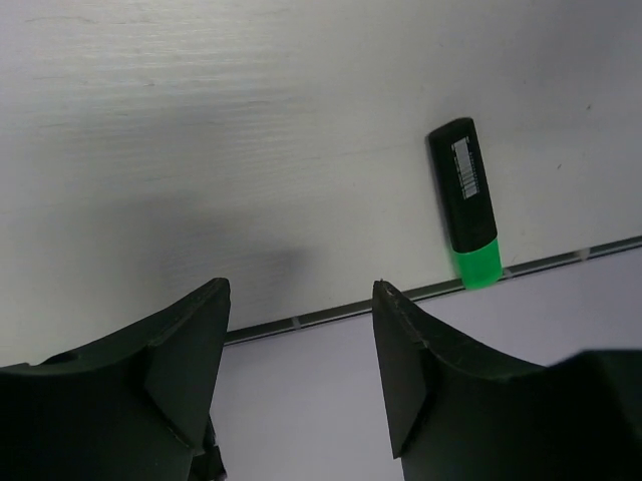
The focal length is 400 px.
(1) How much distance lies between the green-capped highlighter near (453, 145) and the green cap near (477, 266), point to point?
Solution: approximately 7.9 centimetres
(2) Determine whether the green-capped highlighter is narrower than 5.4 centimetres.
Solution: yes
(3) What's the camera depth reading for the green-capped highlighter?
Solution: approximately 19.3 centimetres
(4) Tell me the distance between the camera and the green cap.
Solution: approximately 23.3 centimetres
